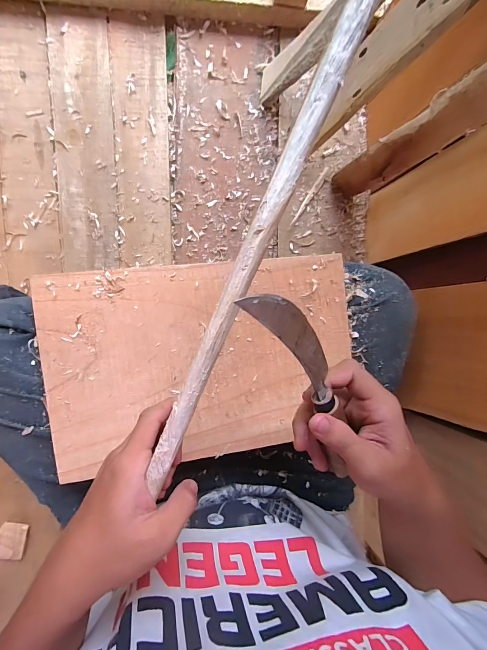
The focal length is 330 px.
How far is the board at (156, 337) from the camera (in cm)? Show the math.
Edge pixels: (42, 379), (350, 341)
Physical span ≈ 32.8 cm
Apparent span = √((350 − 42)² + (379 − 341)²) = 310 px
Distance from the camera = focal length × physical span ÷ apparent span = 330 × 32.8 ÷ 310 = 34.9 cm
